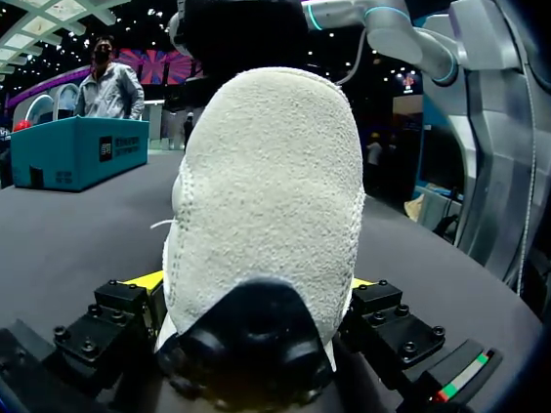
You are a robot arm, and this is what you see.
- distance from camera to the surface at (x=140, y=187)? No need to be exact. Write numbers in words.
- thirteen inches
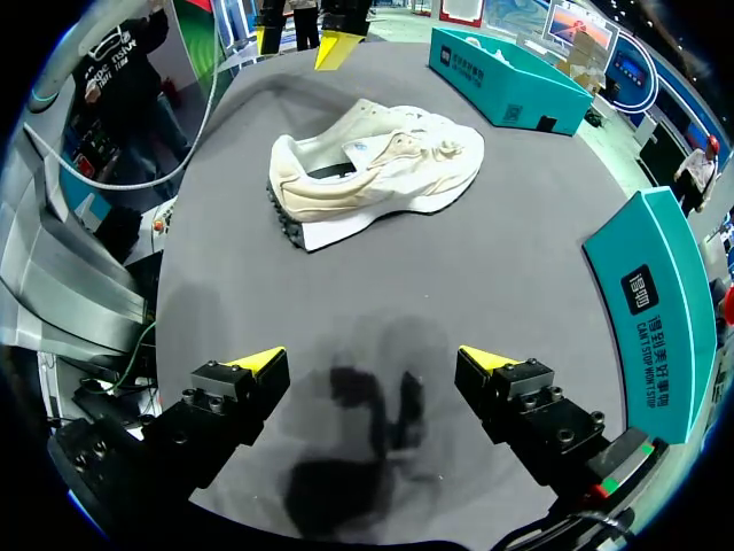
- distance from camera to the surface at (x=359, y=123)? No need to be exact. Write numbers in words.
- nine inches
